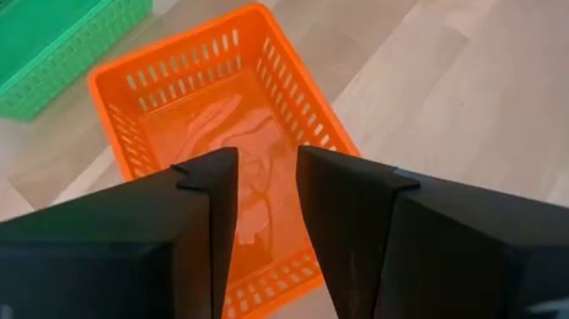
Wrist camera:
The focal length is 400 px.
(1) To retreat from the green basket @ [5, 17], should a gripper at the image's centre head right or left in the picture?
Solution: right
(2) Someone directly behind the camera, looking where it looks, wants to face the green basket @ [5, 17]. Should they turn left or right?
Solution: left
